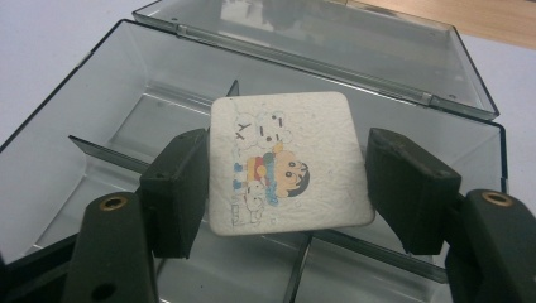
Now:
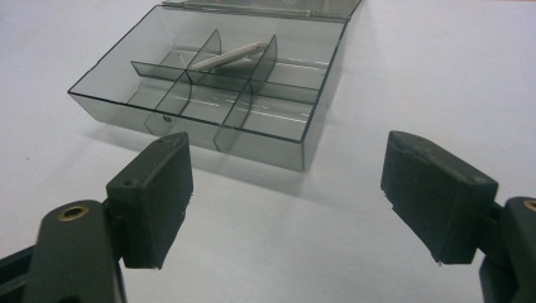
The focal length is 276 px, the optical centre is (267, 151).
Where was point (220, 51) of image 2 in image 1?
hidden
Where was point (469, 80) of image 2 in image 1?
out of view
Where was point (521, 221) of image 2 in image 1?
on the gripper
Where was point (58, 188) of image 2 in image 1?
out of view
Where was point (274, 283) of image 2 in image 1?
out of view
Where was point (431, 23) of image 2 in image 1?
out of view
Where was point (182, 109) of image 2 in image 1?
hidden
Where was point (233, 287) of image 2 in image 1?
out of view
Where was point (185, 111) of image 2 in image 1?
hidden
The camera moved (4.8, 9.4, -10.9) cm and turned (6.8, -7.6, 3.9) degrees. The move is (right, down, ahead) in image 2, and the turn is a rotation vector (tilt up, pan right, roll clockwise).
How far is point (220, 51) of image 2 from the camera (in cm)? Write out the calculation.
Same point in image 1: hidden, so can't triangulate
Depth by eye ≈ 27.2 cm
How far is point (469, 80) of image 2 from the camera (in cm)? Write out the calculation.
Same point in image 1: out of view, so can't triangulate
Depth by eye ≈ 21.9 cm
